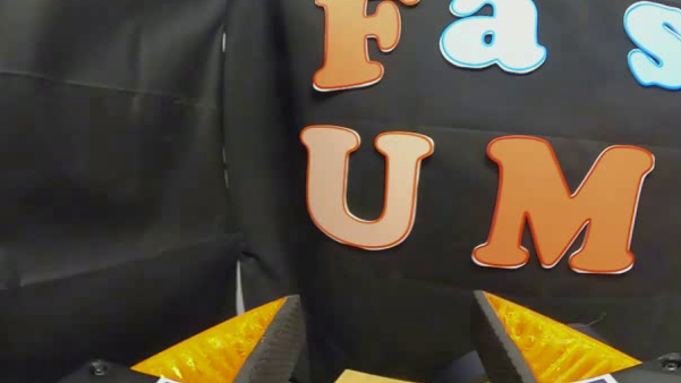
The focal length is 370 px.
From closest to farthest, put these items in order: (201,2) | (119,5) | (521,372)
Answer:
1. (521,372)
2. (119,5)
3. (201,2)

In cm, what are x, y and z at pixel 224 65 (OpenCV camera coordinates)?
(-32.5, -37.9, 89.7)

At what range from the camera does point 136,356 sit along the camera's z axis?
63.6 centimetres

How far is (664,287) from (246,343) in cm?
86.5

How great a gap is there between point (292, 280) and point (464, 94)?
694 millimetres

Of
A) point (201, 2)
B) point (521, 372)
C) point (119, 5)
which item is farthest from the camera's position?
point (201, 2)

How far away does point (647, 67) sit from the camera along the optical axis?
503 mm

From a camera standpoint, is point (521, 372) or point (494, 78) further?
point (494, 78)

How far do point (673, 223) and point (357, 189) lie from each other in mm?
717

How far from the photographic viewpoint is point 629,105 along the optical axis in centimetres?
53.4

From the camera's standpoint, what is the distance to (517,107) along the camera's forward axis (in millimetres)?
630

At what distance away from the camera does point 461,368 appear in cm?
32.1

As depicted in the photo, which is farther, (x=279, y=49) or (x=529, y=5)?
(x=279, y=49)

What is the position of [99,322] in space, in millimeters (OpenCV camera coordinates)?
(-484, 312, 561)

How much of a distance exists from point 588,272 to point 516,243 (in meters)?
0.18

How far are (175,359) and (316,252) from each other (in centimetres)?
80.7

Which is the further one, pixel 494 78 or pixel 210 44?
pixel 210 44

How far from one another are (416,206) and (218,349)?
659 mm

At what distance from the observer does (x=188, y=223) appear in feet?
2.71

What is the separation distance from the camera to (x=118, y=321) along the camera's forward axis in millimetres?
607

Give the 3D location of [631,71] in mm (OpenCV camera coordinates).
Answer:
(592, -259, 521)

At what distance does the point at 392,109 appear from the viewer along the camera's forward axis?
0.74 meters

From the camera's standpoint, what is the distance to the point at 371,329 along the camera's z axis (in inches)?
33.93
